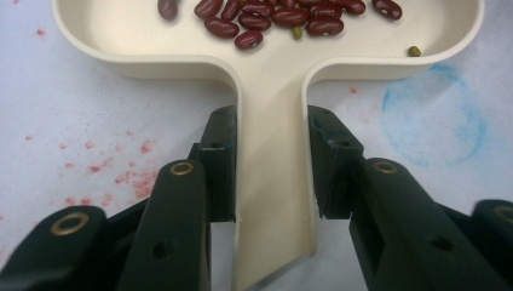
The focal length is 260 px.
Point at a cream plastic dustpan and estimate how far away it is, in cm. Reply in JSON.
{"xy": [151, 49], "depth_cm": 11.5}
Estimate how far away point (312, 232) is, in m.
0.093
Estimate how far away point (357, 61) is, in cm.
9.5
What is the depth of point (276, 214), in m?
0.096
